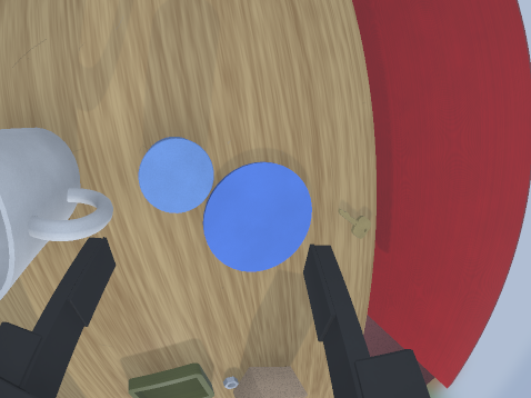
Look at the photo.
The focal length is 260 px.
To point right at the tray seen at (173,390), I need to shift 6.6 cm to the left and 27.3 cm down.
The lateral shift required before the jaws line up with the box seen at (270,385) is 5.0 cm to the right.
From the end effector fingertips to the key it is 22.4 cm.
